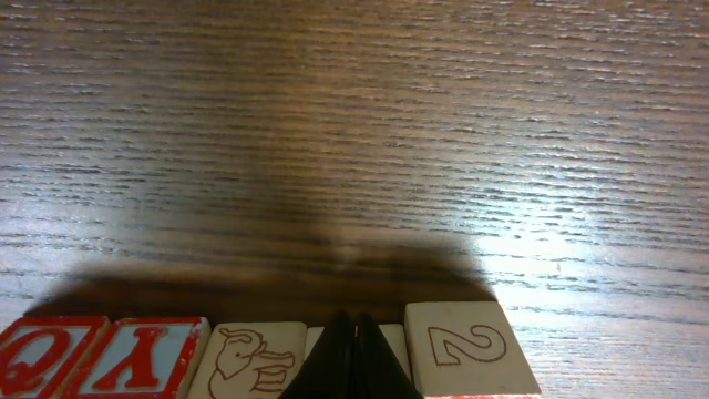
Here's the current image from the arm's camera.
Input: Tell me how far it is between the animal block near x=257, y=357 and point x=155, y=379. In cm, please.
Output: 2.6cm
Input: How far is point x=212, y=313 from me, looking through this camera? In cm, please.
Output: 11.2cm
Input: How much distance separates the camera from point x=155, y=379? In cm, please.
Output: 9.4cm
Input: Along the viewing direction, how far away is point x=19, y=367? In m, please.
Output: 0.097m
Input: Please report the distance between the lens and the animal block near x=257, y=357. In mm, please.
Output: 102mm
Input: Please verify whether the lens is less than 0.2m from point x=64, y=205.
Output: yes
